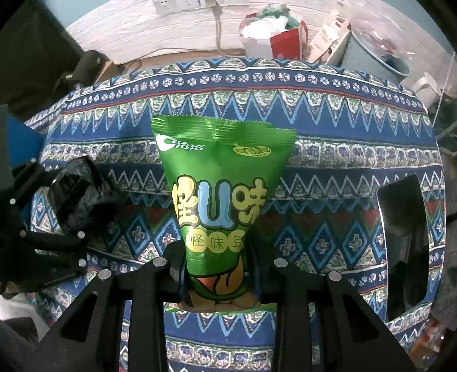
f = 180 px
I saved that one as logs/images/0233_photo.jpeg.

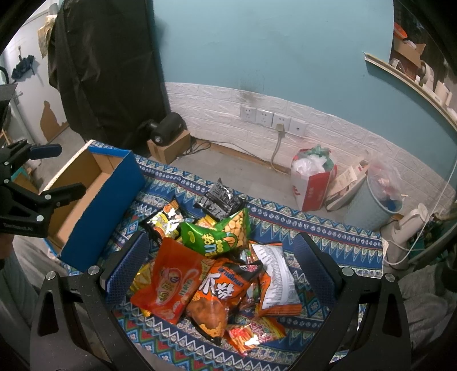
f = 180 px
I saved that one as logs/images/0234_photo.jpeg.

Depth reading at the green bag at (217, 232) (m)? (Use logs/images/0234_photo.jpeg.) 0.301
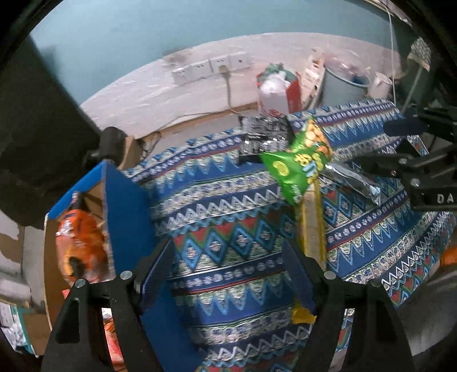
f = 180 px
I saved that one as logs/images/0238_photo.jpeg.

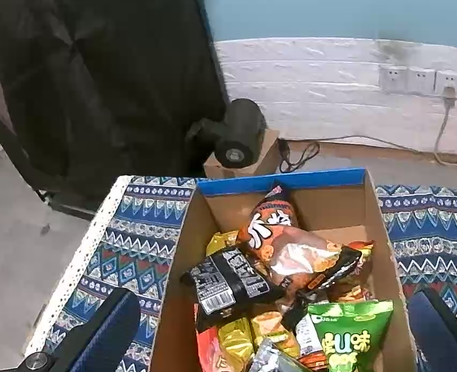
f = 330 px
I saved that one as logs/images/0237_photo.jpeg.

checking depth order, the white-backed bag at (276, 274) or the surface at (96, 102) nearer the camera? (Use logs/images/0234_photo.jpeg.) white-backed bag at (276, 274)
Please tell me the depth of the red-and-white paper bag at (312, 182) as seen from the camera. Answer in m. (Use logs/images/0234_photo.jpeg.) 0.640
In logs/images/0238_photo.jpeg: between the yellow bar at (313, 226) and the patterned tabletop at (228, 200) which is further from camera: patterned tabletop
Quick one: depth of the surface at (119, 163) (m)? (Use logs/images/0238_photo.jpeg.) 0.723
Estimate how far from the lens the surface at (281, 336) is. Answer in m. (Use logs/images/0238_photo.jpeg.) 0.163
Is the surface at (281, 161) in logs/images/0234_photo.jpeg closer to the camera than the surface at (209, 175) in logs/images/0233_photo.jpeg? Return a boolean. false
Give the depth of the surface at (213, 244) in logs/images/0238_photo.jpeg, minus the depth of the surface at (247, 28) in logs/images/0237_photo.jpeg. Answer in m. -0.685
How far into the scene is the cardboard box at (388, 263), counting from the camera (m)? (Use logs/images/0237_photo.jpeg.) 0.294
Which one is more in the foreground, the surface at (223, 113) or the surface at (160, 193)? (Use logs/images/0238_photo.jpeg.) surface at (160, 193)
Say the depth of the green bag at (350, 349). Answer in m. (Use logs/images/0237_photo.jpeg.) 0.248
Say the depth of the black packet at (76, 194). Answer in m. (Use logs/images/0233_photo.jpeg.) 0.139
